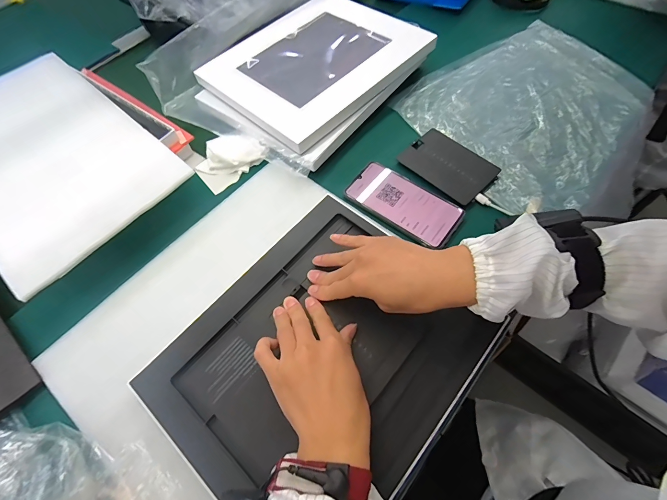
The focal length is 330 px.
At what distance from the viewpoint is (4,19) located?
96.1cm

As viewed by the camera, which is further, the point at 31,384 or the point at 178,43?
the point at 178,43

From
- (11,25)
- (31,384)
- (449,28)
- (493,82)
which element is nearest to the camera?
(31,384)

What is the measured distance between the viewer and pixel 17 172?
0.414m

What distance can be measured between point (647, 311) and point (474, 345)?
0.437ft

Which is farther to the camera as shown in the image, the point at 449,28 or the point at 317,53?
the point at 449,28

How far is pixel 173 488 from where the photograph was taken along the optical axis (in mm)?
299

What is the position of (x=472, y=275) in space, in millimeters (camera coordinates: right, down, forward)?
(113, 20, 266)

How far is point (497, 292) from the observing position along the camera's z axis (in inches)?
9.99

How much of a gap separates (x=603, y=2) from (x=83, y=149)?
919 millimetres

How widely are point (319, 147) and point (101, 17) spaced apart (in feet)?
3.749

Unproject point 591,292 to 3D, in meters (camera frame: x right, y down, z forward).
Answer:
(0.199, 0.033, 0.254)

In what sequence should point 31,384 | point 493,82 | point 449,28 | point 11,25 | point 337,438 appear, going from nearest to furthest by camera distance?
1. point 337,438
2. point 31,384
3. point 493,82
4. point 449,28
5. point 11,25

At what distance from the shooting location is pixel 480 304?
26.5 cm

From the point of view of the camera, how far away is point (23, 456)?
29.3 cm

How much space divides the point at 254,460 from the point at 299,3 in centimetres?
69.9

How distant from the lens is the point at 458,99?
20.77 inches

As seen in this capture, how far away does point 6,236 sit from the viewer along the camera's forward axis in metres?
0.366

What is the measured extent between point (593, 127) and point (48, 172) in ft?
2.446

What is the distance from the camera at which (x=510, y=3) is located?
0.617 m

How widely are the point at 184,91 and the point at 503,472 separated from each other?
2.382 feet

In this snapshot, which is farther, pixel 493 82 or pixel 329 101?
pixel 493 82

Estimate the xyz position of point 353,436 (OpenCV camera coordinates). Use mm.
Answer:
(15, 138, 243)
